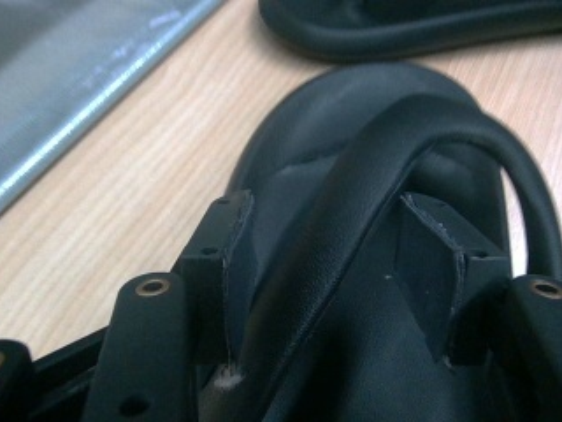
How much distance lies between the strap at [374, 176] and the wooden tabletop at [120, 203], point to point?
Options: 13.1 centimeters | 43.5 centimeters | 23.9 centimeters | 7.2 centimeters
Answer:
13.1 centimeters
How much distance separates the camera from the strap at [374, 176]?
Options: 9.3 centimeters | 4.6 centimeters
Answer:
9.3 centimeters
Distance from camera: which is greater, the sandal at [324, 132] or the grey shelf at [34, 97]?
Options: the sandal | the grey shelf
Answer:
the grey shelf
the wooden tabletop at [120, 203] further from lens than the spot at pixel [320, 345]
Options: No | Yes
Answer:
Yes
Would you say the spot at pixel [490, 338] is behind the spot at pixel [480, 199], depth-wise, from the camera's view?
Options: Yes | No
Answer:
No
